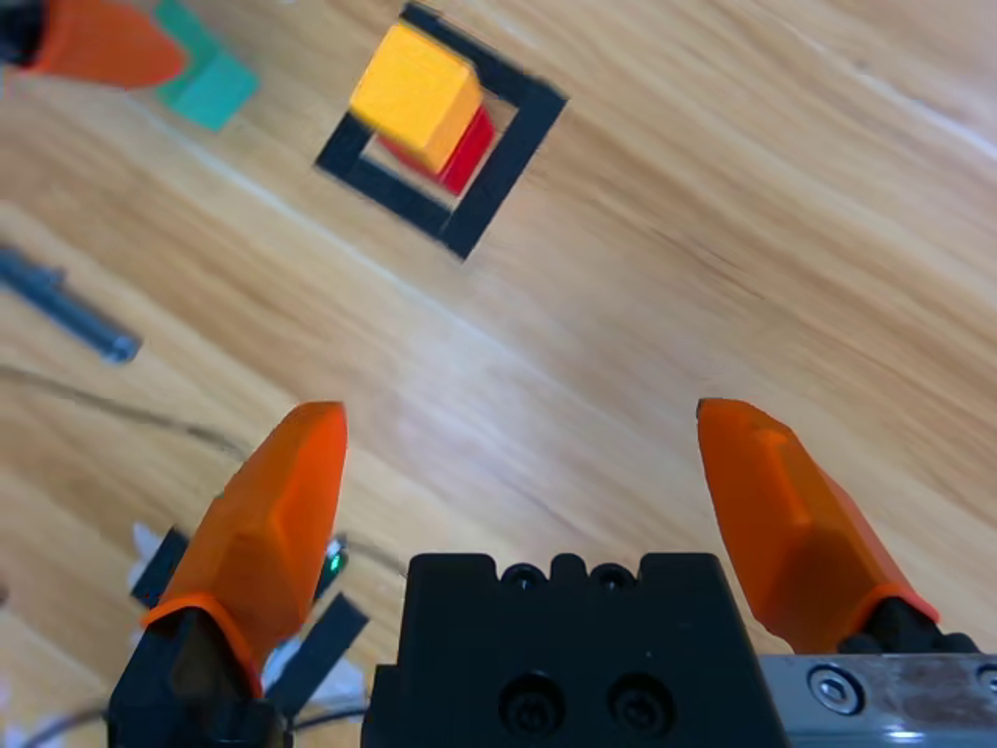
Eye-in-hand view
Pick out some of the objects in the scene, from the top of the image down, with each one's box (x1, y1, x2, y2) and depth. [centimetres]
1. teal block: [156, 0, 260, 131]; 31.4 cm
2. black square tape outline: [316, 3, 567, 259]; 32.4 cm
3. yellow cube: [351, 23, 483, 173]; 25.3 cm
4. red cube: [379, 106, 495, 195]; 30.5 cm

